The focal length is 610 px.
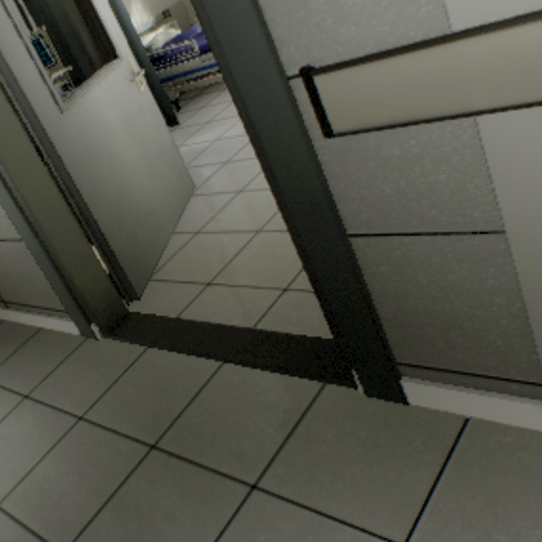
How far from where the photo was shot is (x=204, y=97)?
7034mm

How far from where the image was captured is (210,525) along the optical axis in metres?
1.96

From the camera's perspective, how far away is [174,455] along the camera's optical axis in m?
2.27

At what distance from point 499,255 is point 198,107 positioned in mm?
5598

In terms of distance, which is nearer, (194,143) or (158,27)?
(194,143)

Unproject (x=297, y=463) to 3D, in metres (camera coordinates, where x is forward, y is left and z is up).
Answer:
(2.06, -0.07, -0.62)

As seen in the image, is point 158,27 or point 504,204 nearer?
point 504,204

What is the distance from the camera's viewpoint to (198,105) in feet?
22.4

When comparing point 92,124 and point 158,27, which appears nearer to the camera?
point 92,124

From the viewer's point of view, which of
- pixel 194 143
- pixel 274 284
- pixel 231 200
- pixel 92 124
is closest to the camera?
pixel 274 284

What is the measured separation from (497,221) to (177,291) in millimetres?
2041

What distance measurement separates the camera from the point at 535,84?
1.29m

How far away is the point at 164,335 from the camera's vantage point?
9.63 feet

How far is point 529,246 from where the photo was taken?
1.54 meters

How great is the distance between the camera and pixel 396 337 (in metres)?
2.00

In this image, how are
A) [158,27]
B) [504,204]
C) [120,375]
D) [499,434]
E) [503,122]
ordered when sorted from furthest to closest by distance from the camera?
1. [158,27]
2. [120,375]
3. [499,434]
4. [504,204]
5. [503,122]

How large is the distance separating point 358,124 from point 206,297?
70.3 inches

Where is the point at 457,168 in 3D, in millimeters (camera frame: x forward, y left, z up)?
(1532, -411, 241)

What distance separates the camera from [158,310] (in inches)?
127

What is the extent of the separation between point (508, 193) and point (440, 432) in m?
0.83

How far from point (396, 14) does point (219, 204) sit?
2.85m

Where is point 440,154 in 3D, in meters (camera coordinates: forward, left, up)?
(1.53, -0.37, 0.27)

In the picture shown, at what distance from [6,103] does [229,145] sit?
2.66 metres
